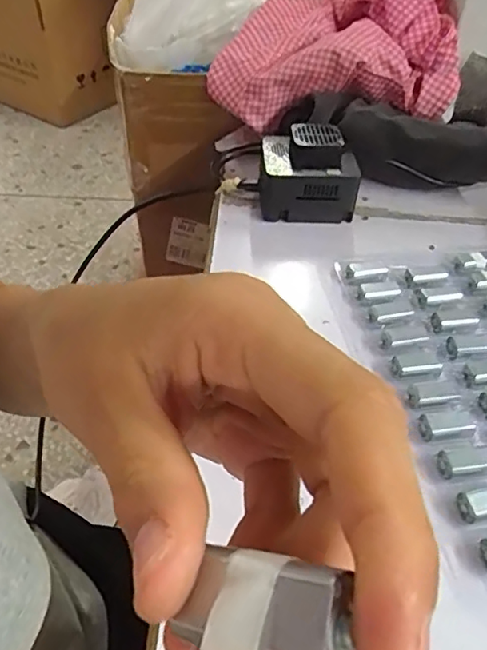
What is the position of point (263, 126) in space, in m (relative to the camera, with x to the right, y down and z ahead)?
(0.019, -0.192, 0.536)

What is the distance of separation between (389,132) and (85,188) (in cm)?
154.3

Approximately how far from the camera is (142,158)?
607mm

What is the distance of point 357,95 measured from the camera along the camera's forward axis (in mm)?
526

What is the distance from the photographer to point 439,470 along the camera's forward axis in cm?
29.9

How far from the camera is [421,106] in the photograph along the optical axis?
552 millimetres

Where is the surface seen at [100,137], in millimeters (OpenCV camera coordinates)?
(-536, -700, 2060)

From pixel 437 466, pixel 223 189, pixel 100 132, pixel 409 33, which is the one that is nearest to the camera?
pixel 437 466

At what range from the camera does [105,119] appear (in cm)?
215.4

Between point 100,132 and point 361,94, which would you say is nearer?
point 361,94

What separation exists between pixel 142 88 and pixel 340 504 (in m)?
0.564

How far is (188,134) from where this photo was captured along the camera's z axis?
1.873 feet

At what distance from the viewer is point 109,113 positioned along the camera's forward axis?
2.161 metres

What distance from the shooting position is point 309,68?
508mm

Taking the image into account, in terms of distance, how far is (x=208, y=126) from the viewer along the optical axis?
56.0cm

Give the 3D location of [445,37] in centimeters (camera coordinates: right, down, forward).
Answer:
(17.6, -25.2, 48.9)

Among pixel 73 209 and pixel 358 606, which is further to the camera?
pixel 73 209

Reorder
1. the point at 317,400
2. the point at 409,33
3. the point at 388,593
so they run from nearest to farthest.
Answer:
1. the point at 388,593
2. the point at 317,400
3. the point at 409,33

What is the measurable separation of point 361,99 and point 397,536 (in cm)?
51.9

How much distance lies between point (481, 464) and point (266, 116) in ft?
1.230

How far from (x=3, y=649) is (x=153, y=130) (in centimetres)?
48.4

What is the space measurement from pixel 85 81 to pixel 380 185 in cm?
205.2

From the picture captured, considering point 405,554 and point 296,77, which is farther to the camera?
point 296,77
